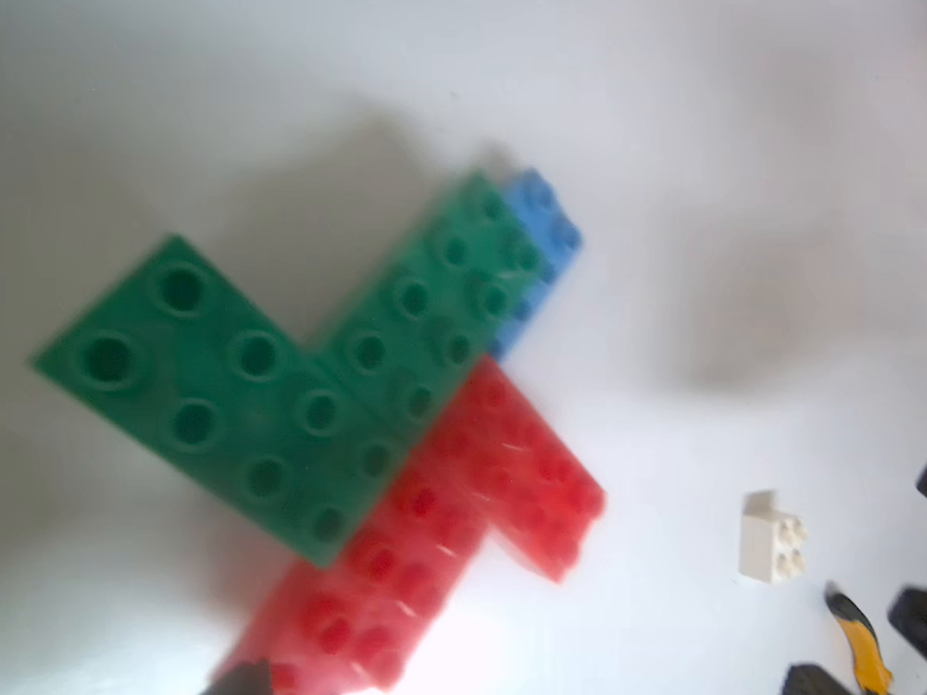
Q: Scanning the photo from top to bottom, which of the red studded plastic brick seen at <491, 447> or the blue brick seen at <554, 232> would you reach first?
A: The blue brick
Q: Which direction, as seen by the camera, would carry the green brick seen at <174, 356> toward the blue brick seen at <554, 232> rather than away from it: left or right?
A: Right
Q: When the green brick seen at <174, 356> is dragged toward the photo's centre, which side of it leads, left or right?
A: Right
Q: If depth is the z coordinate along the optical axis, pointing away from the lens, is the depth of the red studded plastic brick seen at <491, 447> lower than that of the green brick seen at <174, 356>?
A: No
